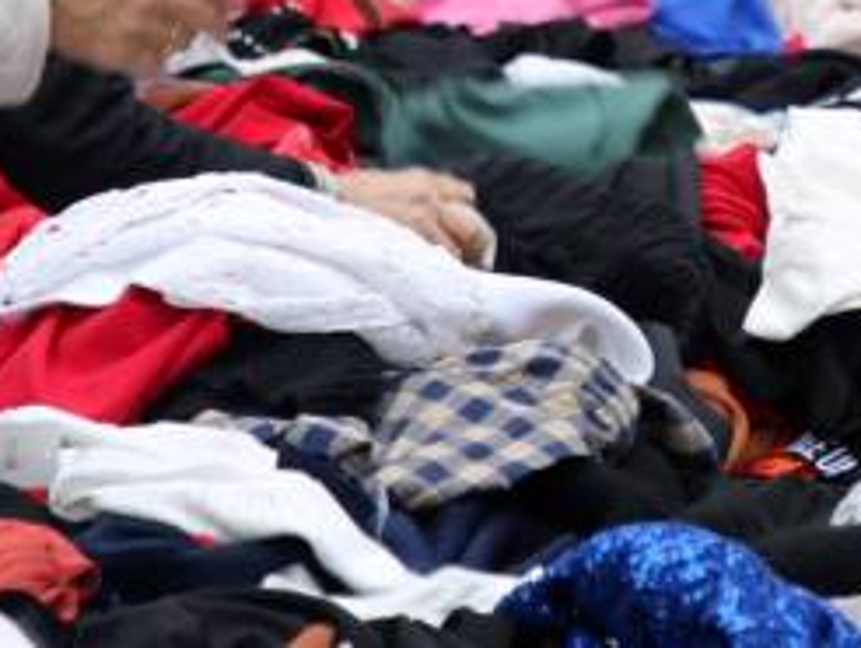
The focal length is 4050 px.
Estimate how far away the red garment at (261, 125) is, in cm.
527.1
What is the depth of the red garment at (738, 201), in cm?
488.9
